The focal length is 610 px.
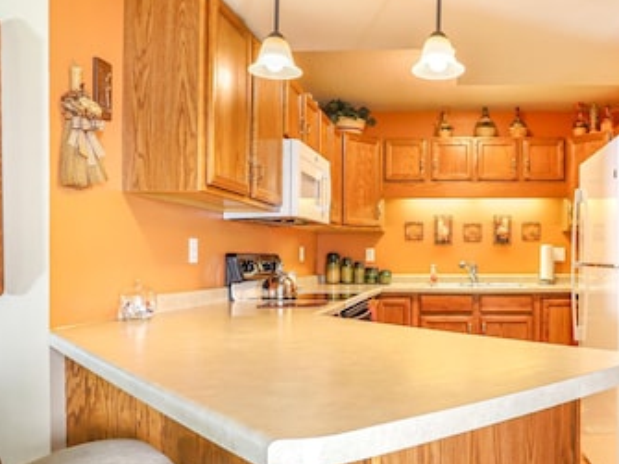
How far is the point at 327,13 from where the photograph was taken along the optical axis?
8.76 feet

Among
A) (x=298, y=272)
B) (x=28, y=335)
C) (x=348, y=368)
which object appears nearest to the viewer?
(x=348, y=368)

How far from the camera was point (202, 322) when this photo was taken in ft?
7.37

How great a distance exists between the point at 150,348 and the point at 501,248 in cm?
400

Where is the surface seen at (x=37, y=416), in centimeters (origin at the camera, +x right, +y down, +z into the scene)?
(-80, 56, 194)

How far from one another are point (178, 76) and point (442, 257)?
330 cm

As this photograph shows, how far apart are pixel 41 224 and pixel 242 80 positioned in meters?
1.10

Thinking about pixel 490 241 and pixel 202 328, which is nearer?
pixel 202 328

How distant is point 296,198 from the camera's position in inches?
127

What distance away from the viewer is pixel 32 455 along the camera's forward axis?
6.40 feet

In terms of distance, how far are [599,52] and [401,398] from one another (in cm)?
271

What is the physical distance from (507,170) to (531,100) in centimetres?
56

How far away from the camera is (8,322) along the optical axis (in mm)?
1979

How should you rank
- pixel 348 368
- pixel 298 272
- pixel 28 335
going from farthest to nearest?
pixel 298 272 > pixel 28 335 > pixel 348 368

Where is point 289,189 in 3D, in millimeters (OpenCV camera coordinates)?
(-89, -211, 3234)

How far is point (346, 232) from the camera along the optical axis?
17.1 feet

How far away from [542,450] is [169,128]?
1.68m

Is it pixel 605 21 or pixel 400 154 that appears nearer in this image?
pixel 605 21

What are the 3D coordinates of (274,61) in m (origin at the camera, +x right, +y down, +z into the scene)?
(-0.10, -0.52, 1.99)

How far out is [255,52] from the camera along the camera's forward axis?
2.96 meters

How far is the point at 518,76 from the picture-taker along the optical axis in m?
3.37

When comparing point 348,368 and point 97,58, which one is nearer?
point 348,368

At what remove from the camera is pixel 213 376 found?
1.20 meters
